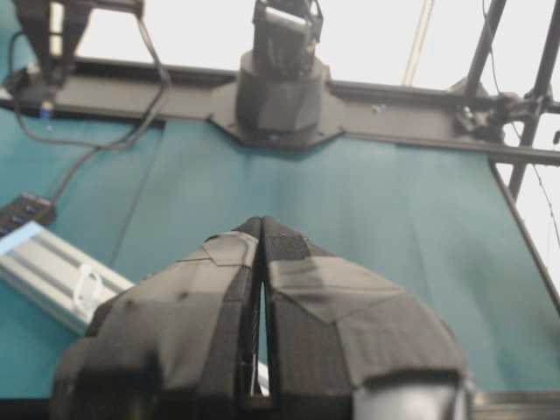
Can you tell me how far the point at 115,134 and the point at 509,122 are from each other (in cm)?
59.0

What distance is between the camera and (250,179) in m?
0.72

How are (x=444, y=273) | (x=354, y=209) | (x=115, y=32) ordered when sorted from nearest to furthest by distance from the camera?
(x=444, y=273)
(x=354, y=209)
(x=115, y=32)

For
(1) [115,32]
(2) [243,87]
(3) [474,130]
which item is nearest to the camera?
(2) [243,87]

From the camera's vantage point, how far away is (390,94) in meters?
0.94

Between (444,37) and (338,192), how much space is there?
89.0cm

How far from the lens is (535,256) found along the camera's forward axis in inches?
25.52

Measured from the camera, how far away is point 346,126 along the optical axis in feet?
2.72

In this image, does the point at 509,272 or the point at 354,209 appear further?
the point at 354,209

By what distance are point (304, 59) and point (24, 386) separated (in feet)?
1.63

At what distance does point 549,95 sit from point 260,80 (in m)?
0.46

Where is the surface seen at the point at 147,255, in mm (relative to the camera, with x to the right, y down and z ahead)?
(-130, 54, 594)

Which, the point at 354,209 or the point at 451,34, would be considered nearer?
the point at 354,209

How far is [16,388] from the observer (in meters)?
0.46

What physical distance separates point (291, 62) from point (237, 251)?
0.64 m

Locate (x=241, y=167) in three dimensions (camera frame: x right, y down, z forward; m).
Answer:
(-0.036, -0.050, 0.737)

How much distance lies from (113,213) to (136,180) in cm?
6.9

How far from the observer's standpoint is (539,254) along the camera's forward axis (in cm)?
65.3

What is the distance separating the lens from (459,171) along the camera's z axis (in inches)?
30.60

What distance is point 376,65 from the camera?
147.2 cm

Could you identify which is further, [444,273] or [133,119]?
[133,119]

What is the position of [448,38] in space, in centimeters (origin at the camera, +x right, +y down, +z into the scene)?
(45.5, -42.7, 141.6)

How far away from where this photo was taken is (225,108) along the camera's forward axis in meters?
0.82
